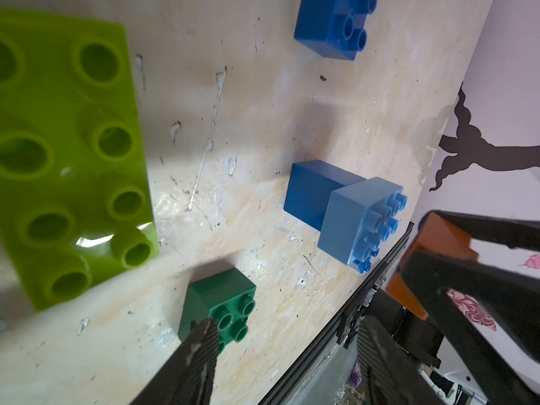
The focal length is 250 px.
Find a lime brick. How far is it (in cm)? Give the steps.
Position in the image: (26, 76)
Edge pixels: (16, 10), (63, 300)
Size in pixels = √((63 - 16)² + (300 - 10)²) = 294 px
Real size ≈ 5.9 cm
Depth = focal length × real size / size in pixels = 250 × 5.9 / 294 = 5.0 cm
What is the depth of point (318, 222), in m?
0.153
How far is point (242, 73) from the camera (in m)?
0.107
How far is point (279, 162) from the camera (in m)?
0.149
